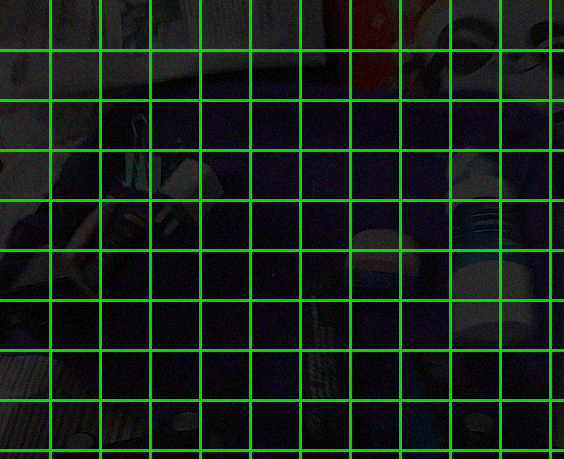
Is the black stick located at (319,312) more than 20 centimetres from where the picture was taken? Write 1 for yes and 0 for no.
0

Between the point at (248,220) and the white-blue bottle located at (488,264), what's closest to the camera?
the white-blue bottle located at (488,264)

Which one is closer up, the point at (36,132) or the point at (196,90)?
the point at (196,90)

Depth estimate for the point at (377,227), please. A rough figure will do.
19 centimetres

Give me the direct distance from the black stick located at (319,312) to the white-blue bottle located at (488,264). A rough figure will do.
8 centimetres

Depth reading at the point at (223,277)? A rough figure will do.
20 centimetres

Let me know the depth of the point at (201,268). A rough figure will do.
21 centimetres

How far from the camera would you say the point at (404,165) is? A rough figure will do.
22 centimetres

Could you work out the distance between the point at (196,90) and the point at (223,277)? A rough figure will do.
16 centimetres

